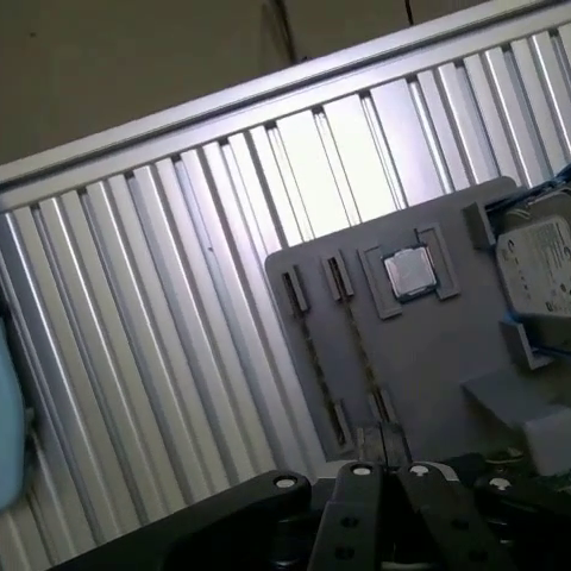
Say which is nearer to the lens: the ram or the hard drive. Answer in JSON. -> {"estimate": "hard drive"}
In the real world, how wide is the processor chip in inches? Answer in JSON. -> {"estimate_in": 1.3}
Depth reading at the processor chip in inches? Answer in JSON. -> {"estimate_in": 13.8}
What is the direct line distance between the processor chip at x=411, y=271 and the grey fixture at x=440, y=358 in inches? Answer in JSON. -> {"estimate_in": 2.8}
